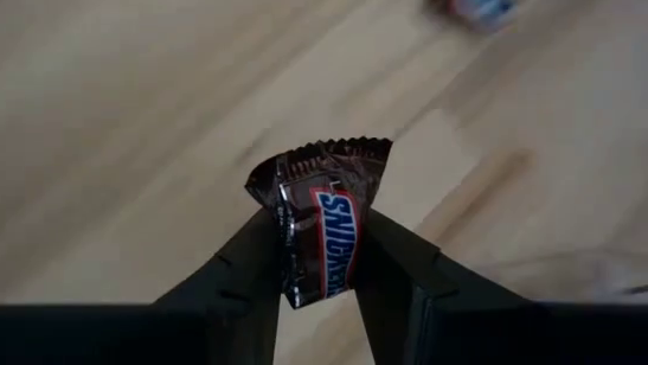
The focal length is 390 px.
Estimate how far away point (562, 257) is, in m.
0.225
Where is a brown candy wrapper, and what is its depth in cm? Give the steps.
Position in the image: (314, 185)
Edge pixels: (311, 144), (355, 265)
Apparent size = √((355 − 311)² + (265 − 144)²) = 129 px
Physical size ≈ 3.0 cm
Distance from the camera = focal length × physical size / apparent size = 390 × 3.0 / 129 = 9.1 cm
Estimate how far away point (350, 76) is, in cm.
20.6
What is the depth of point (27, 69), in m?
0.178
